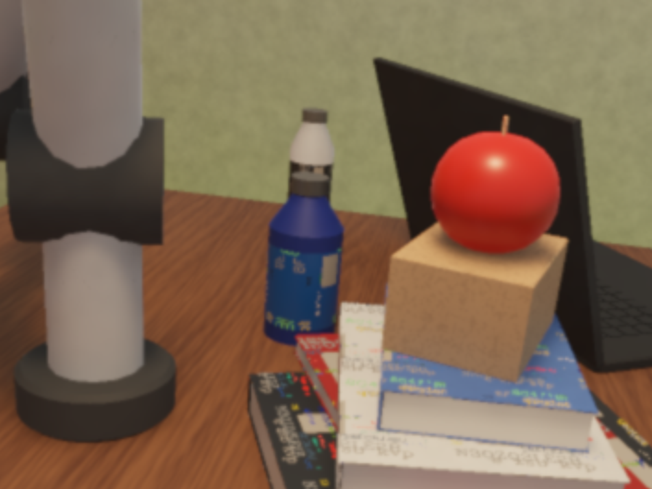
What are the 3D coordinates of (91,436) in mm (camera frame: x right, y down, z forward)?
(-149, 123, 541)

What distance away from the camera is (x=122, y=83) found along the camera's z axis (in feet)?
1.60

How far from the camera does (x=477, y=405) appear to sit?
449 millimetres

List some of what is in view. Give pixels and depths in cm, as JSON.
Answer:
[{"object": "bottle", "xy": [303, 262], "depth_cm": 68.9}, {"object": "box", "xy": [471, 303], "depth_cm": 46.7}]

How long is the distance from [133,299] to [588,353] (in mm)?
379

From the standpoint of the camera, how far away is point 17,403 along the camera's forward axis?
56.1cm

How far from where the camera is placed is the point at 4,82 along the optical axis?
0.53 metres

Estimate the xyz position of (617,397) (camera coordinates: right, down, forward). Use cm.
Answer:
(23.4, 12.3, 66.5)

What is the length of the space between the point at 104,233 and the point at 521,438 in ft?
0.90

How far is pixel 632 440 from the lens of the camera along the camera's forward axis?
54.1cm

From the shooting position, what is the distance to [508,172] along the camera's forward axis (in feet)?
1.51

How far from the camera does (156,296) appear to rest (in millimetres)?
796

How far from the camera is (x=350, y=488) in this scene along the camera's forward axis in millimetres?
432
